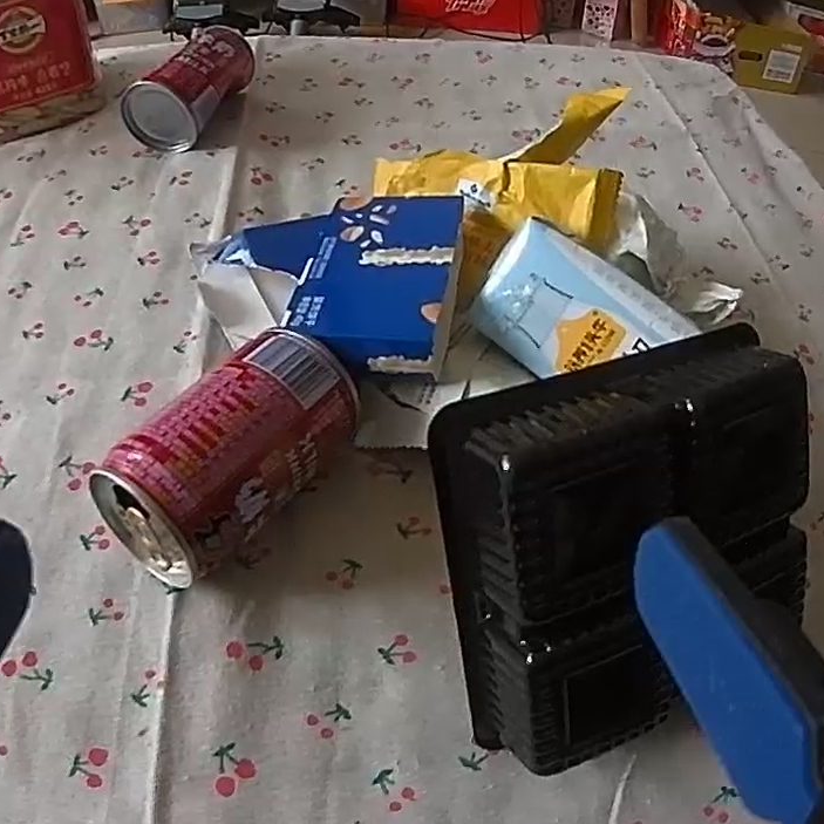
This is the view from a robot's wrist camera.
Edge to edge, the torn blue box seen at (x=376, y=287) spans 60 mm.
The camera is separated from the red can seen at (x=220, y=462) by 214 mm.
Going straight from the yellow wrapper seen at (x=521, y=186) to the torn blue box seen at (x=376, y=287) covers 81 mm.
